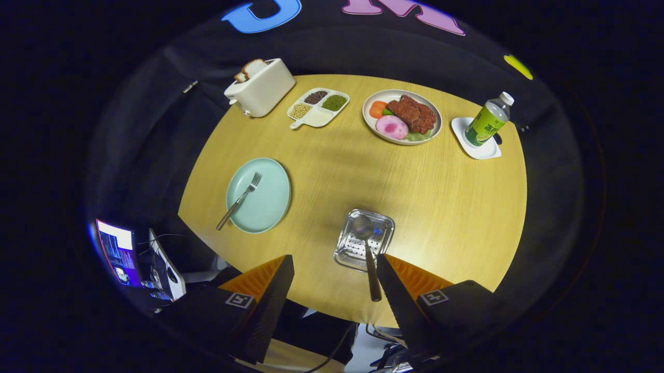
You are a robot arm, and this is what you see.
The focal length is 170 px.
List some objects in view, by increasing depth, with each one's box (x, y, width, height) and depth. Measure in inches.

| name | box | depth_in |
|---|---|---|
| brown meat | [386, 95, 49, 39] | 12.6 |
| white divided dish | [363, 89, 79, 56] | 15.1 |
| light blue plate | [226, 158, 64, 76] | 15.3 |
| white toaster | [224, 58, 72, 60] | 15.3 |
| white divided dish | [286, 88, 64, 42] | 16.4 |

